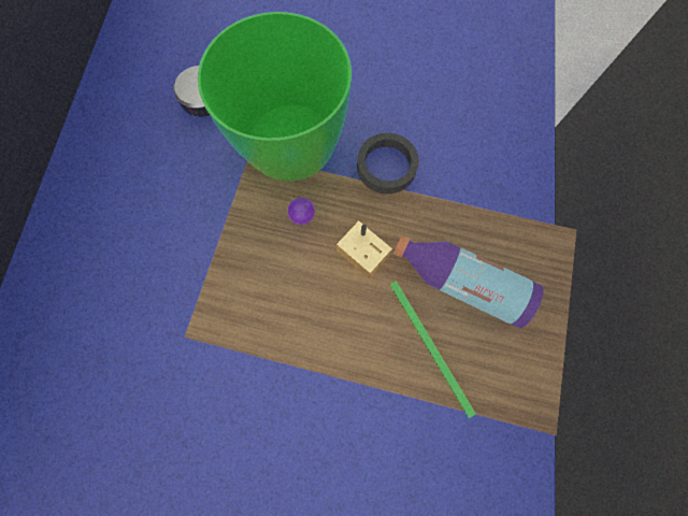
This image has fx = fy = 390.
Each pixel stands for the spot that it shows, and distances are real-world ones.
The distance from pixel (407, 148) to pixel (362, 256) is 0.203 m.
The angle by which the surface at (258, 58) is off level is 82°.
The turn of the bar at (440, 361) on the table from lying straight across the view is 61°.
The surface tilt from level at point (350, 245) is 1°.
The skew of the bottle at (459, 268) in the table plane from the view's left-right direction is 27°.
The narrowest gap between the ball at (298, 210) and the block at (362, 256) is 0.060 m.
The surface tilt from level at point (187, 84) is 0°.
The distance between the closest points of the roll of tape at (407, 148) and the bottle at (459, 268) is 0.087 m.
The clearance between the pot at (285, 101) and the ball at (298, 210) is 0.035 m.
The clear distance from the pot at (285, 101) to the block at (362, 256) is 0.109 m.
